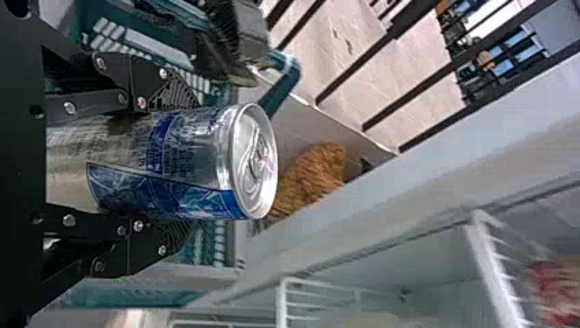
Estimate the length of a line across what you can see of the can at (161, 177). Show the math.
Physical span ≈ 4.7 cm
Endpoints: (160, 113), (162, 218)
Apparent span = √((162 − 160)² + (218 − 113)²) = 105 px
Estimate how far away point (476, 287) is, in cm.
51.9
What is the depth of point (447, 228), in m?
0.317
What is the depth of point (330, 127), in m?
1.256
